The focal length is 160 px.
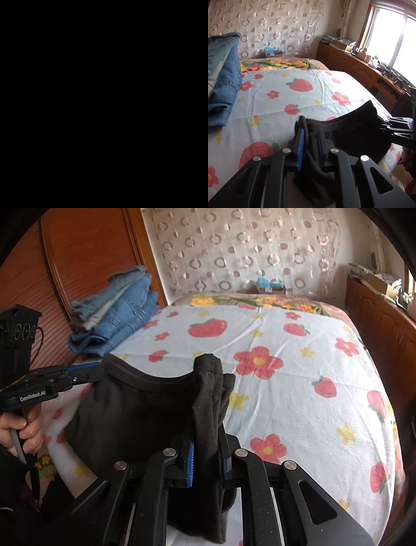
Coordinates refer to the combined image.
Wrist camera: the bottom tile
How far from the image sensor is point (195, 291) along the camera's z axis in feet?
6.457

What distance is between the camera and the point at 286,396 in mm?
162

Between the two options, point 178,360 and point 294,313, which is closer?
point 178,360

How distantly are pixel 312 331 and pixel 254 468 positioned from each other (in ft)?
0.930

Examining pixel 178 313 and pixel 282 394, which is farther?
pixel 178 313

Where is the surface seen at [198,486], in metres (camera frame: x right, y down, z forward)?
(-0.003, 0.064, 0.081)

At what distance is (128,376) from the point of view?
0.582ft

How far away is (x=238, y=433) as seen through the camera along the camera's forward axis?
0.479 feet

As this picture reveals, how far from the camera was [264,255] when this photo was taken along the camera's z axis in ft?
4.318

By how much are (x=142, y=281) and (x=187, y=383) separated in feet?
1.226

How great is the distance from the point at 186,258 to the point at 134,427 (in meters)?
2.193

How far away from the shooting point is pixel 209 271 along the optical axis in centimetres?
169.6

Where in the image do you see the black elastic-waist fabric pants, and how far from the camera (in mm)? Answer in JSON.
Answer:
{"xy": [145, 416], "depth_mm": 159}

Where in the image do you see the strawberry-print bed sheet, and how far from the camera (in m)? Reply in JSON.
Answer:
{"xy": [299, 390], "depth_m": 0.163}

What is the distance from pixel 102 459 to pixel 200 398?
125 mm

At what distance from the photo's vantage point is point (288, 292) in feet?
5.020

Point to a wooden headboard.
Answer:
[86, 260]

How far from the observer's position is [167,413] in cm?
15.4

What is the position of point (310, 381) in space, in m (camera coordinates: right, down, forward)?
(0.134, 0.002, 0.167)

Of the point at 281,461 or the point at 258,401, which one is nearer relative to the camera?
the point at 281,461
